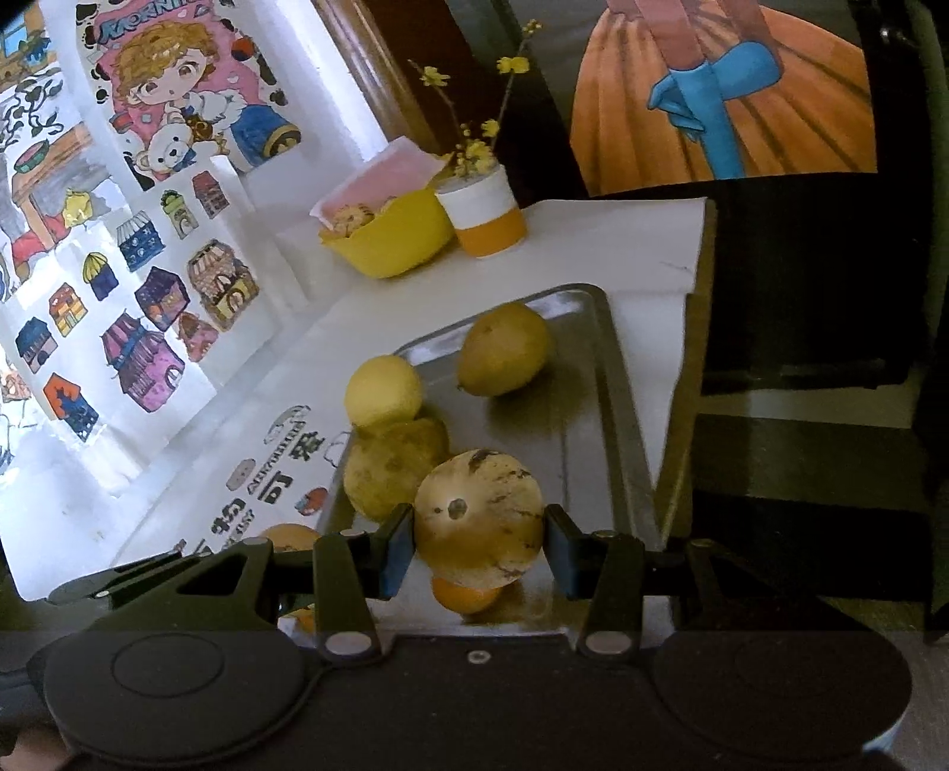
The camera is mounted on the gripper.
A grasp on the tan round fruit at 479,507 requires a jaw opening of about 3.9 centimetres.
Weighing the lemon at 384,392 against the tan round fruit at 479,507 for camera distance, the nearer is the tan round fruit.
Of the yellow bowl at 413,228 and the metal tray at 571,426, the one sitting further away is the yellow bowl.
